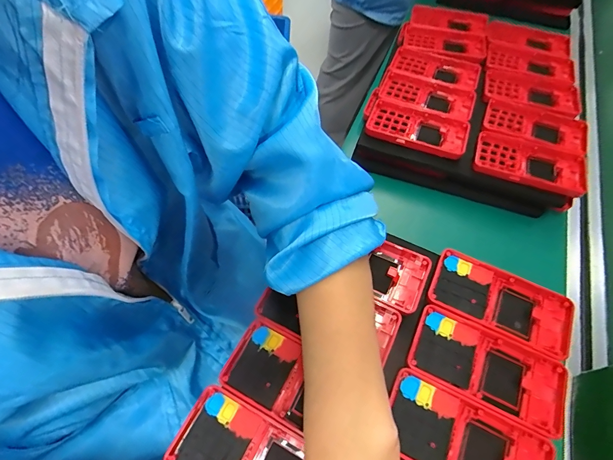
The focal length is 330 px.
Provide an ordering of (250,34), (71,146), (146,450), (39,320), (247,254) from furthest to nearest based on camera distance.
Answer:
1. (247,254)
2. (146,450)
3. (250,34)
4. (39,320)
5. (71,146)

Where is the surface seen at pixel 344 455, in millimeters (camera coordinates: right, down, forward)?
(23, 136, 203)

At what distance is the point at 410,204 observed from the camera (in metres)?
0.446

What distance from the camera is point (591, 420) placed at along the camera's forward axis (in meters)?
0.301

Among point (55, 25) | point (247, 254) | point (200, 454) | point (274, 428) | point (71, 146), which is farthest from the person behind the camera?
point (247, 254)

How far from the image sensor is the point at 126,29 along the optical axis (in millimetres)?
169

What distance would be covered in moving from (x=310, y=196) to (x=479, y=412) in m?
0.218

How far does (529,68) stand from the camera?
497 millimetres

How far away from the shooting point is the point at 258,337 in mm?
295

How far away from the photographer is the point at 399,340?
298 mm

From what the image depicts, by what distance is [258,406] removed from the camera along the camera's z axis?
0.262 meters

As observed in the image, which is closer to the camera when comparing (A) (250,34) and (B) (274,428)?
(A) (250,34)

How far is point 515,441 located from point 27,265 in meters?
0.352

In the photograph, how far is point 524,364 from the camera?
29.2 centimetres

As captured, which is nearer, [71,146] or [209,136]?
[71,146]

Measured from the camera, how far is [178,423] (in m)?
0.334

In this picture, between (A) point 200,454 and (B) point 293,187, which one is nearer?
(B) point 293,187

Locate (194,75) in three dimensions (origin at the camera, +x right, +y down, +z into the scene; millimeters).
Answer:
(-66, -91, 197)

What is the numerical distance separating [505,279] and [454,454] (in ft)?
0.535

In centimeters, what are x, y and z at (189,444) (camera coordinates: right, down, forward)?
(-10.3, 18.7, 29.3)

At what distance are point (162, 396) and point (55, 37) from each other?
1.048ft

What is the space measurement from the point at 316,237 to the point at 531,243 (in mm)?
336

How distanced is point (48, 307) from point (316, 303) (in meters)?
0.166
